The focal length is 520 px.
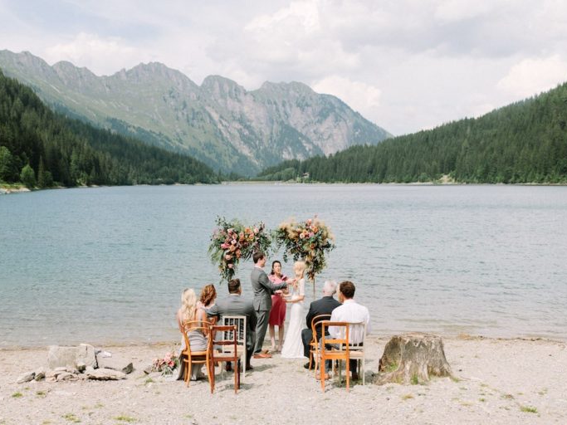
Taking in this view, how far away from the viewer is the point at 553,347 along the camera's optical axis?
16.7 metres

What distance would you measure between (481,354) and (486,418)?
20.4ft

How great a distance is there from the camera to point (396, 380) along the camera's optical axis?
1164 cm

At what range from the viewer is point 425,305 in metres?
24.6

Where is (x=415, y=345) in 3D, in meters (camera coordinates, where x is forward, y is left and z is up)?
(11.66, -2.96, -2.99)

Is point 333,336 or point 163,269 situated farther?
point 163,269

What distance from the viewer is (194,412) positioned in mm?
10210

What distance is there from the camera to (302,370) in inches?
519

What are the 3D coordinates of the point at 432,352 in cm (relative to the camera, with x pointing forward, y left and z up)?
(1178, -338, -317)

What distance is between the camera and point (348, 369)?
37.5 ft

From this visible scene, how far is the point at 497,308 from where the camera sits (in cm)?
2399

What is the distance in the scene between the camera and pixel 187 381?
466 inches

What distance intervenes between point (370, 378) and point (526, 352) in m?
6.32

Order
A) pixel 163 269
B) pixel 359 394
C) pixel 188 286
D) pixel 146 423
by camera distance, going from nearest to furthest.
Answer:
pixel 146 423, pixel 359 394, pixel 188 286, pixel 163 269

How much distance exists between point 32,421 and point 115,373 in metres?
3.00

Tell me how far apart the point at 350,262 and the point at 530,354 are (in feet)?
75.6

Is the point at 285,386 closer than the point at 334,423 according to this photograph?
No

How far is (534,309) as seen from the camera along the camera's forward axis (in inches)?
938

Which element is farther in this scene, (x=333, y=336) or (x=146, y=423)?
(x=333, y=336)

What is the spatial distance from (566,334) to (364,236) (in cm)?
3550

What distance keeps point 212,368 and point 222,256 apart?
21.0ft

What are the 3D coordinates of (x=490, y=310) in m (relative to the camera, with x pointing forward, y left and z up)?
(23.47, -9.29, -4.43)

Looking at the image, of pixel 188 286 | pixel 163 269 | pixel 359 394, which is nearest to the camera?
pixel 359 394
